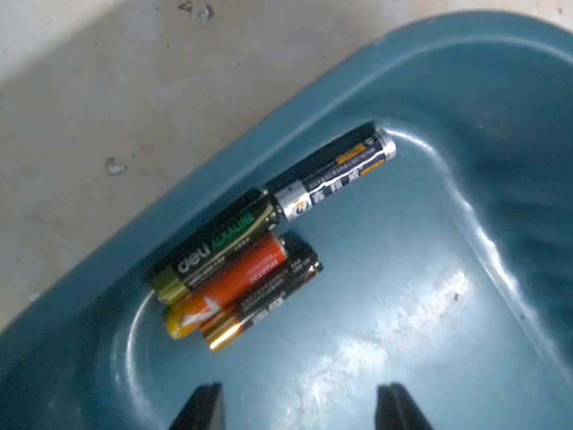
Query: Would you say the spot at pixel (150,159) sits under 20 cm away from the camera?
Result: yes
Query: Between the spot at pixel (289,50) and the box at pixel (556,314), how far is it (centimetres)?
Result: 13.7 cm
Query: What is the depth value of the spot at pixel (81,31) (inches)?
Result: 4.8 in
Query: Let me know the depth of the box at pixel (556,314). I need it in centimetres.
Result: 15.0 cm
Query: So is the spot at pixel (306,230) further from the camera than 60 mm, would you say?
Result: yes
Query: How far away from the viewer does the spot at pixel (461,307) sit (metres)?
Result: 0.150 m
